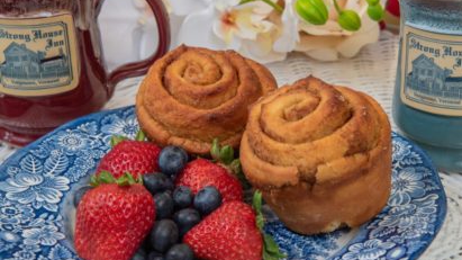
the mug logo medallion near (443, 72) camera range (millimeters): 749
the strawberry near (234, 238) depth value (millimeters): 653
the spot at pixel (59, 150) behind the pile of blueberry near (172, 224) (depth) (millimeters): 105
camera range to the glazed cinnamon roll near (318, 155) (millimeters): 668
